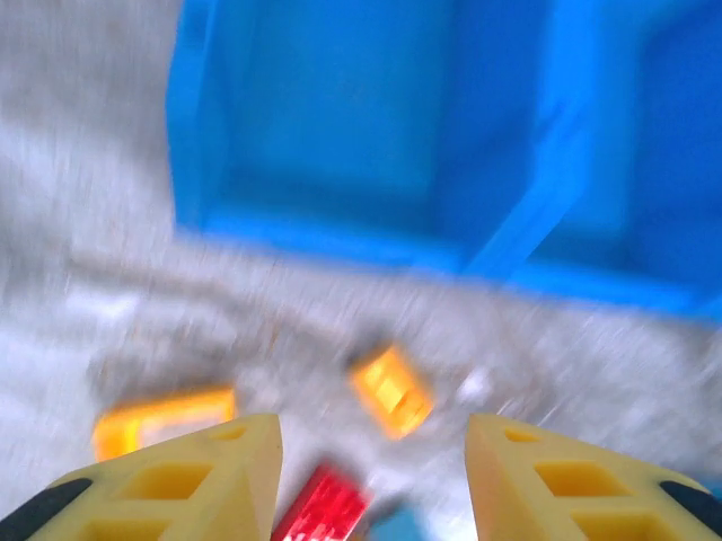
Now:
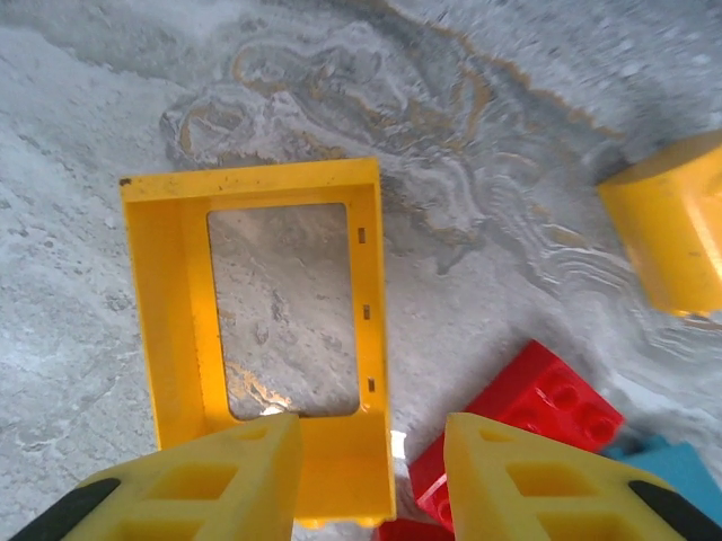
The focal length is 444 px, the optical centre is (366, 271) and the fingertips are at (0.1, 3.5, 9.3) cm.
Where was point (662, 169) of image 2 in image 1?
[374, 357]
